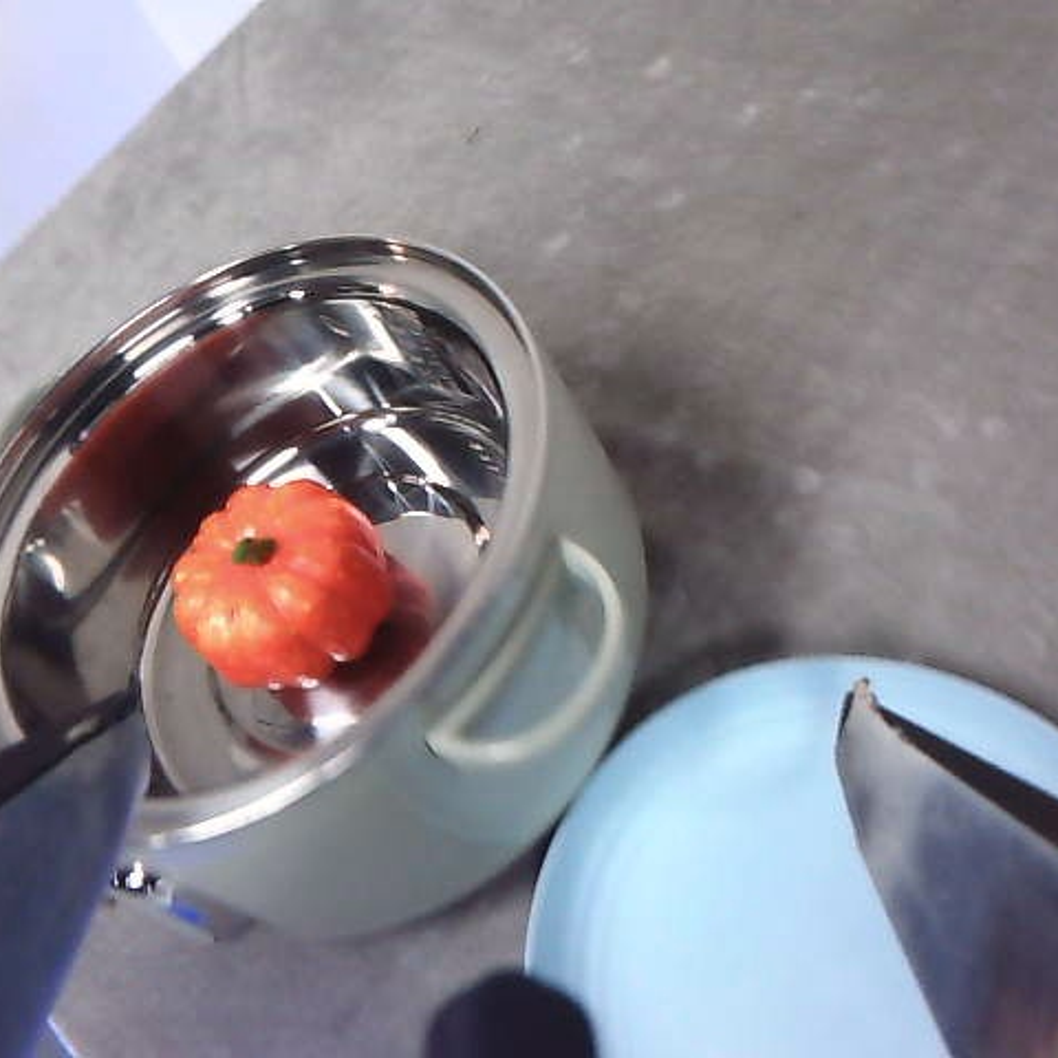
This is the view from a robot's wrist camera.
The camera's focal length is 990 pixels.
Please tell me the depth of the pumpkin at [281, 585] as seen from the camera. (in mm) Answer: approximately 351 millimetres
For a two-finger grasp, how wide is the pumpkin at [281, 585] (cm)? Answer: approximately 7.6 centimetres
